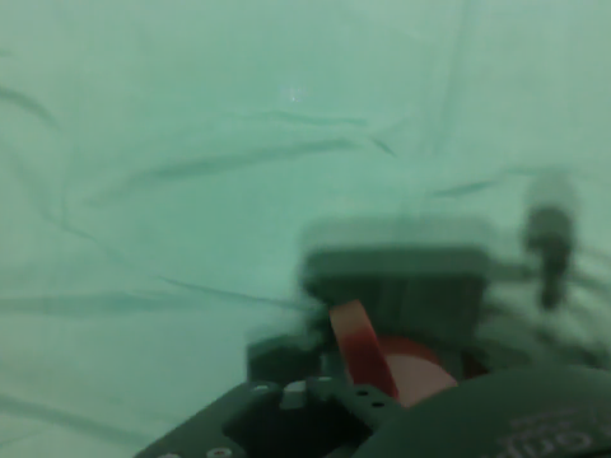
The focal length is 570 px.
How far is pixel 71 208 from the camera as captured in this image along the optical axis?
11.63 inches

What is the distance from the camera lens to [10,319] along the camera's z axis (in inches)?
11.87

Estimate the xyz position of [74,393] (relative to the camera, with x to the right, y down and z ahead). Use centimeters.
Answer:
(-12.3, 8.7, 30.7)

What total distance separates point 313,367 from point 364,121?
0.432ft

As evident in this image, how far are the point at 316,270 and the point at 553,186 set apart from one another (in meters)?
0.129

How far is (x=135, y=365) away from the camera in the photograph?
305mm

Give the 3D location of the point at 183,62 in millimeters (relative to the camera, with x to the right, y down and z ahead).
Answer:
(-61, -83, 288)

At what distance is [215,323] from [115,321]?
0.052m

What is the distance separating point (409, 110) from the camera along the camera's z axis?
29.1 centimetres

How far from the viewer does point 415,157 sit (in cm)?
29.4

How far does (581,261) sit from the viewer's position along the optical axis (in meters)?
0.302

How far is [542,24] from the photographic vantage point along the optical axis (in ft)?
0.939

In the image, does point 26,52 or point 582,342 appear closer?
point 26,52

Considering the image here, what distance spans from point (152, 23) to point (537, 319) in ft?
0.819

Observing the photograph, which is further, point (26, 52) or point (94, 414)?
point (94, 414)

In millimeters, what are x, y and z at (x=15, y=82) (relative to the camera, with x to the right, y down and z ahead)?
(-144, -73, 288)

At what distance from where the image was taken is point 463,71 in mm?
289

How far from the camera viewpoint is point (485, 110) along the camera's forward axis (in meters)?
0.291

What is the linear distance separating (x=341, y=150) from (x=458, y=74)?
0.069m

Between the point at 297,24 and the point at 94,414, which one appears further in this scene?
the point at 94,414

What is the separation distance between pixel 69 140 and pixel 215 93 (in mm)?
78
